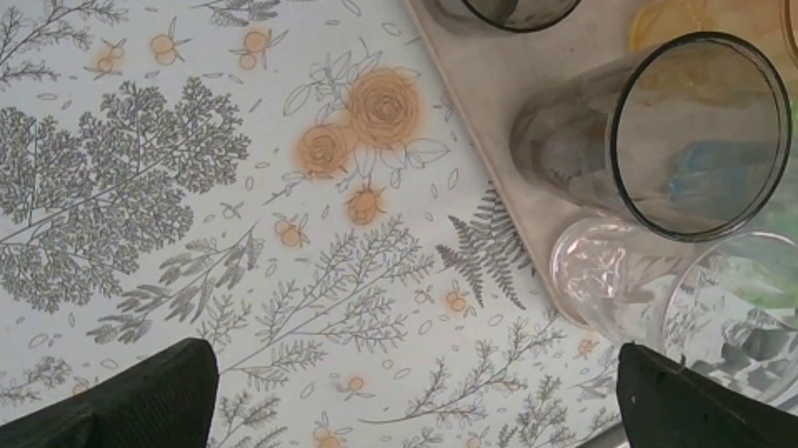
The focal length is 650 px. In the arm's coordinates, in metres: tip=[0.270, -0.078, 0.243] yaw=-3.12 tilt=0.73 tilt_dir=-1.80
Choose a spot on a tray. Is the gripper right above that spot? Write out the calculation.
Tray: at (493, 70)
Going straight down, the gripper lands at: (330, 239)
Error right in the image ~ 0.096 m
Error up in the image ~ 0.096 m
Image right, in the arm's axes = (cos(yaw), sin(yaw)) = (cos(-3.12), sin(-3.12)) = (-1.000, -0.022)
Image up, in the arm's axes = (-sin(yaw), cos(yaw)) = (0.022, -1.000)
Move = error right * image right + error up * image up = 0.096 * (-1.000, -0.022) + 0.096 * (0.022, -1.000) = (-0.094, -0.098) m
Goal = tip + move = (0.270, -0.078) + (-0.094, -0.098) = (0.176, -0.176) m
Length of the move = sqrt((-0.094)**2 + (-0.098)**2) = 0.136 m
Lined up (within 0.02 m)? 0.136 >= 0.02, so no
